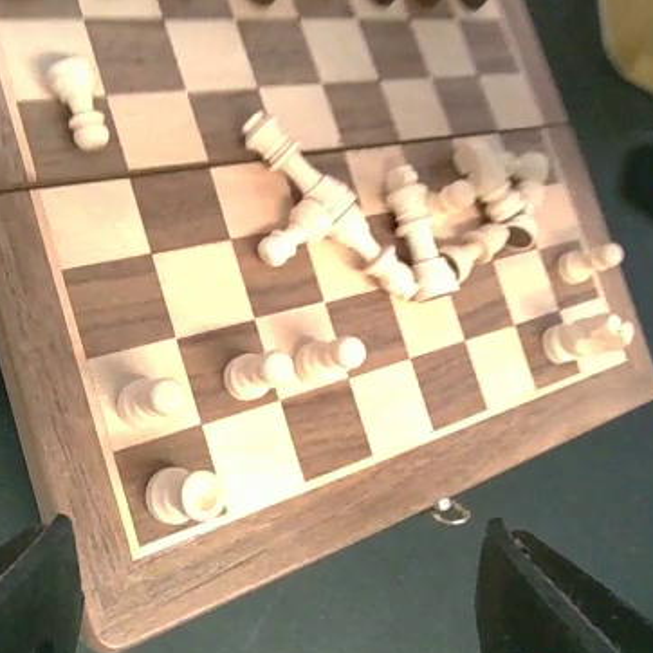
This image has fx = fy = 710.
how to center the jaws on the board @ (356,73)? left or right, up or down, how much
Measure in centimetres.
right 2.9 centimeters; up 3.7 centimeters
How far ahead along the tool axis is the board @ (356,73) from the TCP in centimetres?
around 24.4 centimeters
